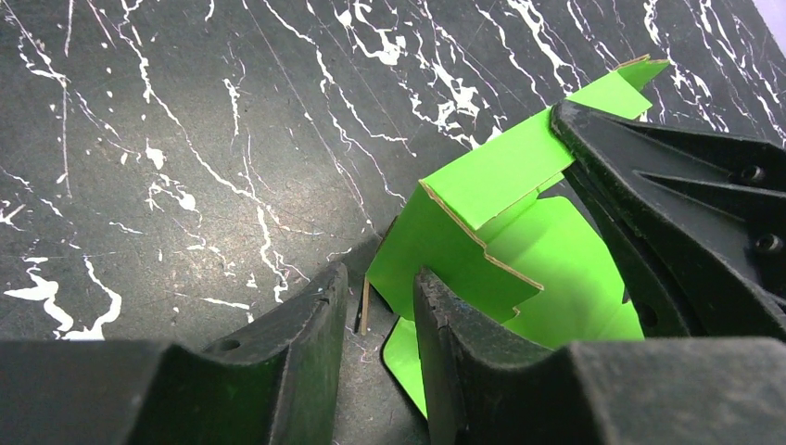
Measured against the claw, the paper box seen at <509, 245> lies right.
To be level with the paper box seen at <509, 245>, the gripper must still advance 5 cm.
